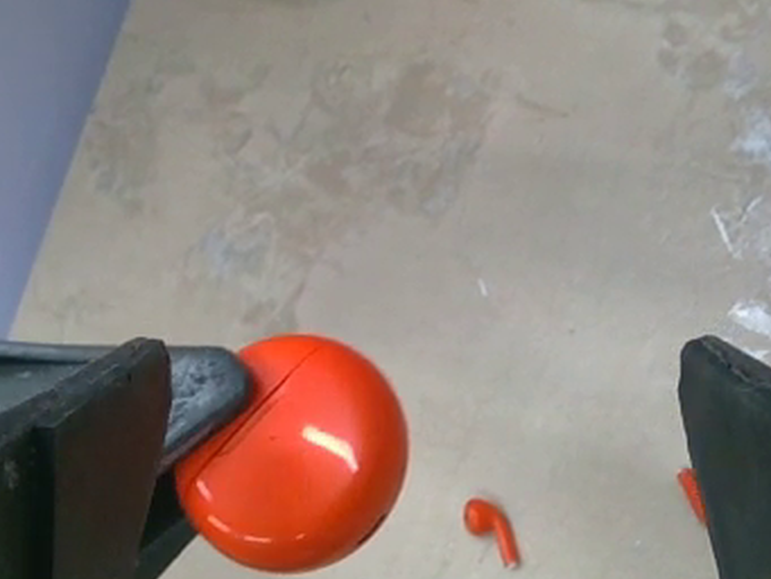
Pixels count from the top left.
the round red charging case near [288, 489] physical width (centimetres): 4
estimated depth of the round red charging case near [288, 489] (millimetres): 175
